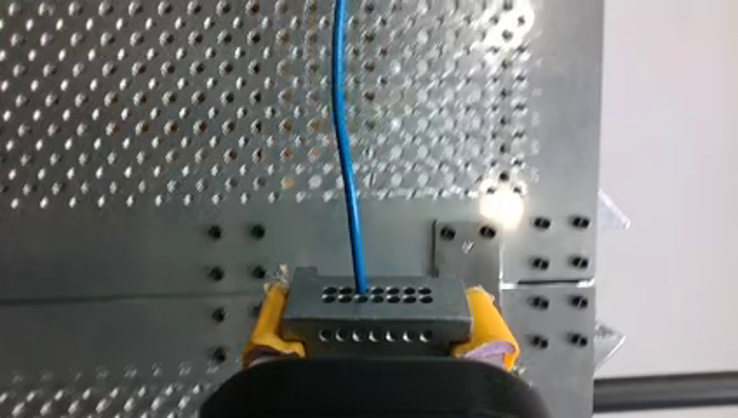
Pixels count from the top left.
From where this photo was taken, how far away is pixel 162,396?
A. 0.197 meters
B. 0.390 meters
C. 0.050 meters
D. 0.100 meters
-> B
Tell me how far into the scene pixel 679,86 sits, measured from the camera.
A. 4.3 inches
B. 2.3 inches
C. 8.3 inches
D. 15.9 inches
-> D
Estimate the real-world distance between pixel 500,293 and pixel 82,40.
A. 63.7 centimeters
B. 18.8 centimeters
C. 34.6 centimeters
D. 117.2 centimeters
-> C
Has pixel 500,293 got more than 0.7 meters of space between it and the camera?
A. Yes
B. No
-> B
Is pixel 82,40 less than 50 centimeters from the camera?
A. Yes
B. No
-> A
